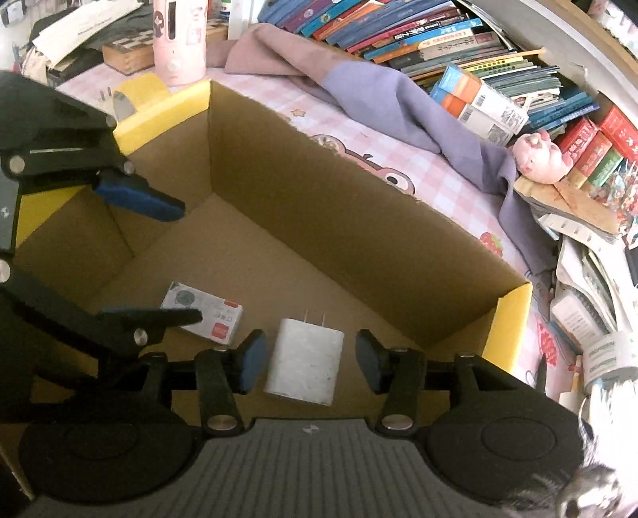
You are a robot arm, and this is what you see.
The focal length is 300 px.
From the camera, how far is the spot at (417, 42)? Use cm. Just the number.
38.0
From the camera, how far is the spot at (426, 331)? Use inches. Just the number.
8.2
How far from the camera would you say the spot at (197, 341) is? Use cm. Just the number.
20.0
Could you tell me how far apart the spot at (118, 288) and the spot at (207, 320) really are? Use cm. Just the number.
8.6
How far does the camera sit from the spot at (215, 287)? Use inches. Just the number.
8.7
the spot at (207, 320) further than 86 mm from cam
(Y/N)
Y
